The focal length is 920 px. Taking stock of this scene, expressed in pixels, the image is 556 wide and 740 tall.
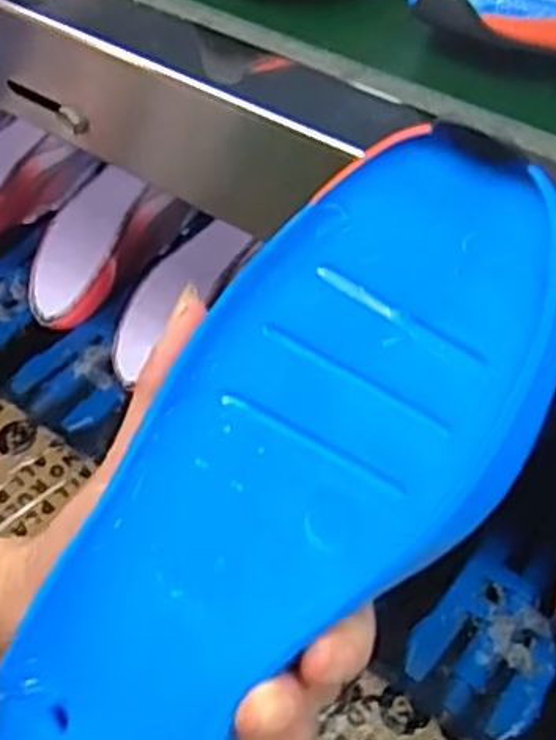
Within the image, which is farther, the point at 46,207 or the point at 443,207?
the point at 46,207

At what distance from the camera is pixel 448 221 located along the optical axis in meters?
0.257

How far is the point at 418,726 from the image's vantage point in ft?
1.921

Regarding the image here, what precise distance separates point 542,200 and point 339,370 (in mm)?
76

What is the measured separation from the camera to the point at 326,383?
272 mm

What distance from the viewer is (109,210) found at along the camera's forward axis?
87.2 centimetres

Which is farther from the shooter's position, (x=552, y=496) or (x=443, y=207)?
(x=552, y=496)

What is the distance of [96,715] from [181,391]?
0.312 feet

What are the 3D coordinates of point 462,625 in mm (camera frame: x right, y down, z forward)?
(130, 179, 653)

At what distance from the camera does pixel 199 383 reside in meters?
0.286

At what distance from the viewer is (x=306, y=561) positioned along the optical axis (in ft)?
0.850

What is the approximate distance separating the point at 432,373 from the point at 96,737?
0.138 meters

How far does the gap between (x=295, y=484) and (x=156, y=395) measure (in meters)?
0.054

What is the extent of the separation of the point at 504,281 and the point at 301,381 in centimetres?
6.7

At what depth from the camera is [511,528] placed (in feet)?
2.287

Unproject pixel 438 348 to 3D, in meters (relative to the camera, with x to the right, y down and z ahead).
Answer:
(0.045, -0.006, 0.256)

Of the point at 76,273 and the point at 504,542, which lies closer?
the point at 504,542

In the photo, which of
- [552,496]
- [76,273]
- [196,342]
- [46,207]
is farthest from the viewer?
[46,207]

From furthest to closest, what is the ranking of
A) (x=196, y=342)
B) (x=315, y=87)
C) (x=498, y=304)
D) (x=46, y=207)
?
(x=46, y=207)
(x=315, y=87)
(x=196, y=342)
(x=498, y=304)

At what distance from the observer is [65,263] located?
0.874m

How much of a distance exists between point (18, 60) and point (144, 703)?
0.340 metres

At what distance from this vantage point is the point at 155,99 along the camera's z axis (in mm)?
446

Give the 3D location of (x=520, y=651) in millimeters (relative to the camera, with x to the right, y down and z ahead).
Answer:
(167, 193, 639)
